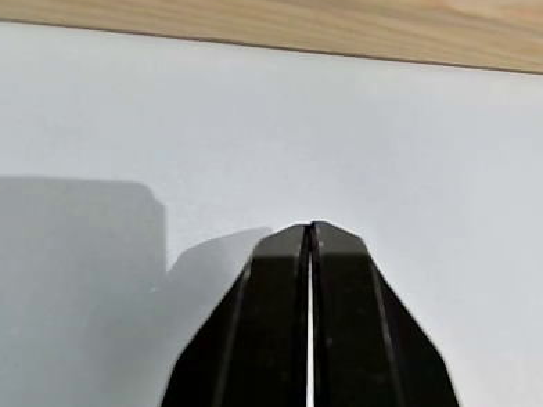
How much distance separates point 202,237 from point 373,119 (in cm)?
6.7

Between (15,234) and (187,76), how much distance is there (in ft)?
0.189

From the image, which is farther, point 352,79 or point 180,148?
point 352,79

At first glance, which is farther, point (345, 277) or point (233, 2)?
point (233, 2)

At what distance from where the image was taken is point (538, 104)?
159 mm

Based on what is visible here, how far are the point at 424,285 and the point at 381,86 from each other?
0.067 meters

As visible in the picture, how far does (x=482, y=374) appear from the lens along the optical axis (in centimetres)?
12.3

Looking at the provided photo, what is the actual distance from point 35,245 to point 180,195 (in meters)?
0.034

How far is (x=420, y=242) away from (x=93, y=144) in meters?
0.096

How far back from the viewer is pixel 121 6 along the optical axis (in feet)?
0.373

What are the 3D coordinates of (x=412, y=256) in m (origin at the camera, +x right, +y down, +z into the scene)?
(0.043, 0.016, 0.126)

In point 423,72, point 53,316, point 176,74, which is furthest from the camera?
point 423,72

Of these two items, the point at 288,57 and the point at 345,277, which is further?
the point at 288,57

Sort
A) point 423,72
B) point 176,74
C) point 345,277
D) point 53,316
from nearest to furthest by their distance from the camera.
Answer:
point 345,277
point 53,316
point 176,74
point 423,72

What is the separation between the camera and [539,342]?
0.434 ft

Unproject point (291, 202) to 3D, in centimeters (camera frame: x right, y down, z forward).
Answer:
(0.6, 0.0, 12.0)

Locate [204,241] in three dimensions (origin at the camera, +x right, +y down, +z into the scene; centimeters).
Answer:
(-1.7, 1.0, 11.1)

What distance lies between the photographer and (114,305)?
0.331ft

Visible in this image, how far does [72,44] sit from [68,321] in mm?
69

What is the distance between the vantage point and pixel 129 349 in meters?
0.099

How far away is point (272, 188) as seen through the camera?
11.9cm

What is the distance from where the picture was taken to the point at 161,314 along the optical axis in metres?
0.103

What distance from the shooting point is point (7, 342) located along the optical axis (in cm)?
9.3
